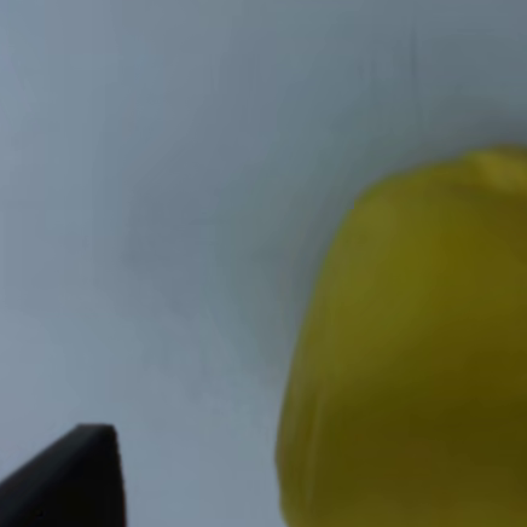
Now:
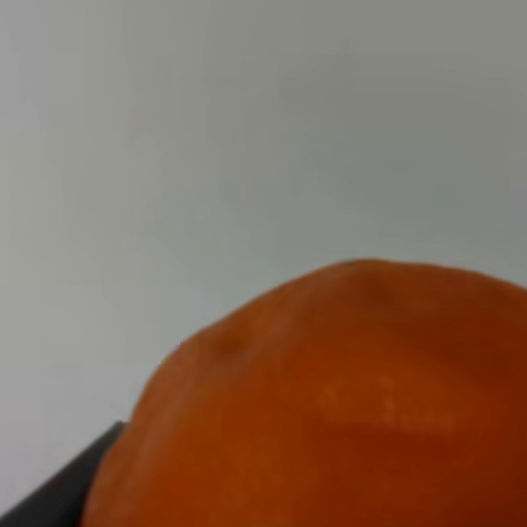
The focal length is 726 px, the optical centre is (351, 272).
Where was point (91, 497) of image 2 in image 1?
on the gripper
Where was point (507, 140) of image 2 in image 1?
out of view
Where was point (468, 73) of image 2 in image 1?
out of view
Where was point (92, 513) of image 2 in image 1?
on the gripper
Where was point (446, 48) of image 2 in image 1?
out of view
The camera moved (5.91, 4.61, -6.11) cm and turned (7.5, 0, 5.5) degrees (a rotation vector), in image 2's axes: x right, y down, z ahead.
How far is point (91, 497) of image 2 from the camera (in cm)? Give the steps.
In image 1: it moves with the camera, so can't triangulate
Depth ~ 9.8 cm
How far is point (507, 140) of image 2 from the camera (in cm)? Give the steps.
In image 1: out of view, so can't triangulate
Depth ~ 23.2 cm
